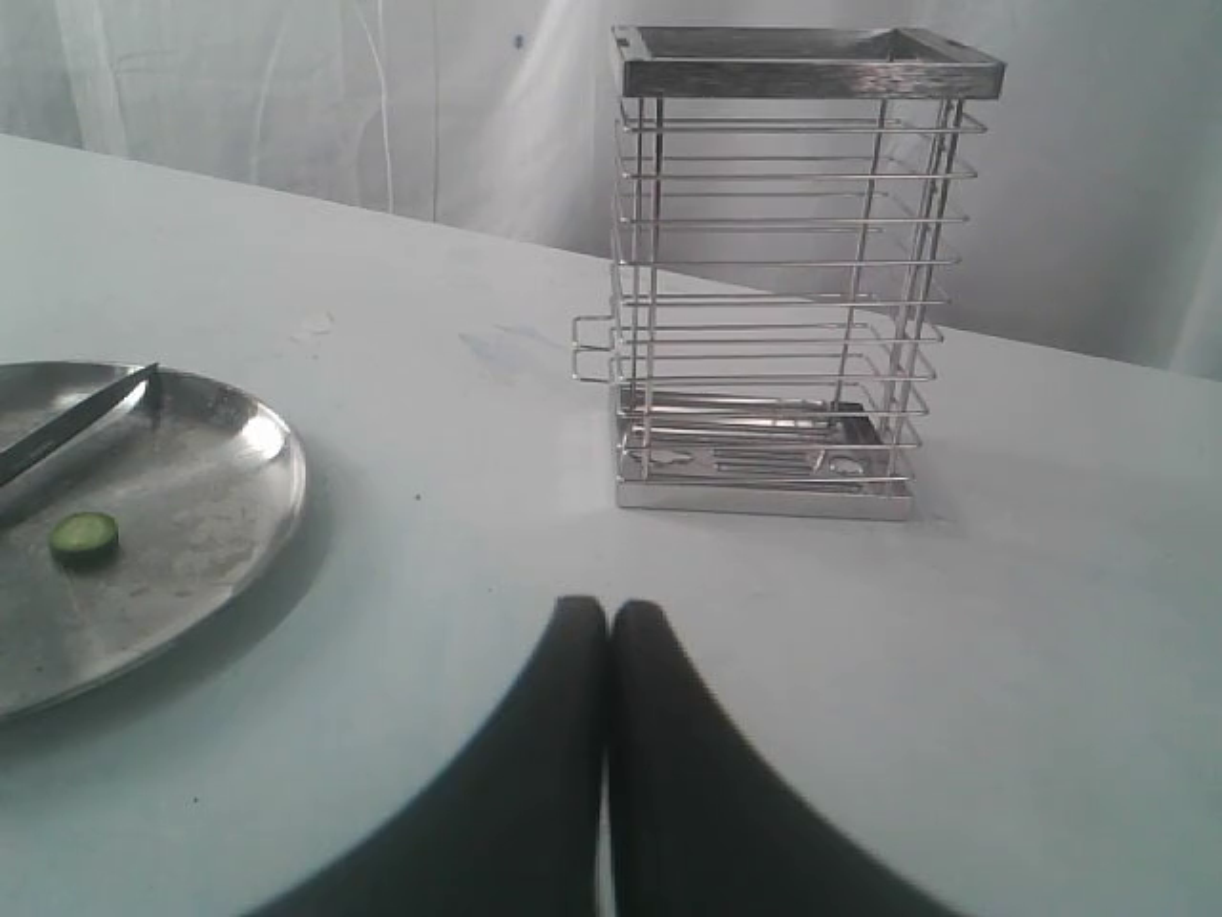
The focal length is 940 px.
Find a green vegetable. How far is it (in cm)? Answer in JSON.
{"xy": [86, 535], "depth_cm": 40.7}
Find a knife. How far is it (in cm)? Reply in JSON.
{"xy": [83, 415], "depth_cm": 46.3}
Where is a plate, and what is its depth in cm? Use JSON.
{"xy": [197, 469], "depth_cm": 46.1}
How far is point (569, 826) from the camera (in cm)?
6.8
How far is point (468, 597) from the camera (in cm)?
39.3
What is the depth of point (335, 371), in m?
0.57
